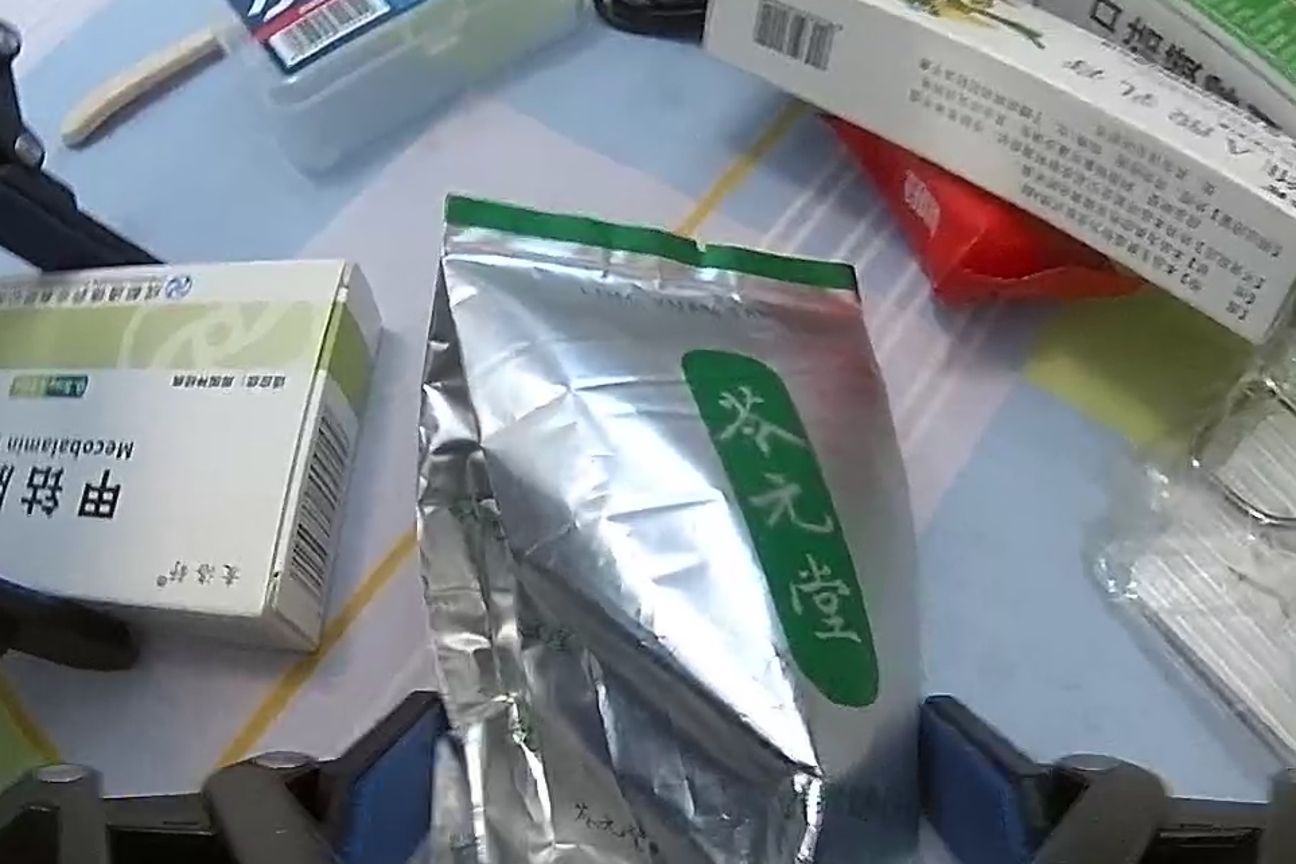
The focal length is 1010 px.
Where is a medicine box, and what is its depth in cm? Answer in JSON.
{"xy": [143, 443], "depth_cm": 16.4}
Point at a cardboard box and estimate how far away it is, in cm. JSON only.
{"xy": [1159, 175], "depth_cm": 15.2}
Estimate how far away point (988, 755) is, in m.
0.109
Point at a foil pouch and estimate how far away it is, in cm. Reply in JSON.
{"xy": [666, 540], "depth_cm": 12.1}
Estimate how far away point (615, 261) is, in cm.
14.7
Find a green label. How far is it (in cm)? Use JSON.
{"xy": [748, 412], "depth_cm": 13.5}
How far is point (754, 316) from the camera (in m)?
0.146
